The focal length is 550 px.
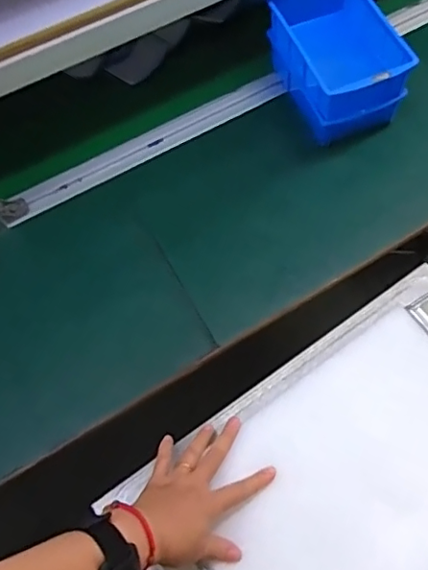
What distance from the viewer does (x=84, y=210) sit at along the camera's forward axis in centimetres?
75.4

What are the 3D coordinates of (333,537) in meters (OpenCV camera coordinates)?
(0.123, 0.256, 0.581)

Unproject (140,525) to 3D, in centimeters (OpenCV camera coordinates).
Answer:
(-6.1, 20.5, 50.5)

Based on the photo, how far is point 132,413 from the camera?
2.155 ft

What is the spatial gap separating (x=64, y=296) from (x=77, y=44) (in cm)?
30.8

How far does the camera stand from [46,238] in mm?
748

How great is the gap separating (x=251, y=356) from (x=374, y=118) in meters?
0.360

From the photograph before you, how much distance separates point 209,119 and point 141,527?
1.804 ft

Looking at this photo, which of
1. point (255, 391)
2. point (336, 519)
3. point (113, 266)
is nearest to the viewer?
point (336, 519)

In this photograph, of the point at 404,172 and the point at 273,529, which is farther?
the point at 404,172

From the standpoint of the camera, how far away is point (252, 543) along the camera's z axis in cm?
58.4

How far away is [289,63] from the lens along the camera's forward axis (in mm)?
740

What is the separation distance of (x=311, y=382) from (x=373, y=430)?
0.084 meters

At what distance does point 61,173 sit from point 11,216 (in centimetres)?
9.6

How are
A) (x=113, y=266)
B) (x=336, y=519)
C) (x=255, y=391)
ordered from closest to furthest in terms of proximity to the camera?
1. (x=336, y=519)
2. (x=255, y=391)
3. (x=113, y=266)

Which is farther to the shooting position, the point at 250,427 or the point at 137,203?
the point at 137,203

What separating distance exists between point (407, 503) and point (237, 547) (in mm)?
180

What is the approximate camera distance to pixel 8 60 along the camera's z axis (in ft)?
1.931

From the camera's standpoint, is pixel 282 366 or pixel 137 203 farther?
pixel 137 203

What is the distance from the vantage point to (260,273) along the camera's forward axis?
705 millimetres

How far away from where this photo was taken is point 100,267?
737 millimetres

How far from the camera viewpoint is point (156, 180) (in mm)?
761

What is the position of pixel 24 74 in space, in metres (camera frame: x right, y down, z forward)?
(-0.213, -0.239, 0.621)
